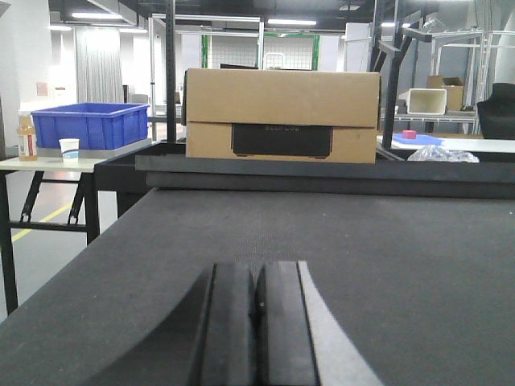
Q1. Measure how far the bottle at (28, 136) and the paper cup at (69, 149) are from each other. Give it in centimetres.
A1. 15.3

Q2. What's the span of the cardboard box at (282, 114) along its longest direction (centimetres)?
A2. 45.7

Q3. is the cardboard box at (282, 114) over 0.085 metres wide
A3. Yes

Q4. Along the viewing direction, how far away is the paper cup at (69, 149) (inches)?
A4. 56.2

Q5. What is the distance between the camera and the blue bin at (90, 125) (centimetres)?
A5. 149.5

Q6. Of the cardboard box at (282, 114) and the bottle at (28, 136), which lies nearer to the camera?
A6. cardboard box

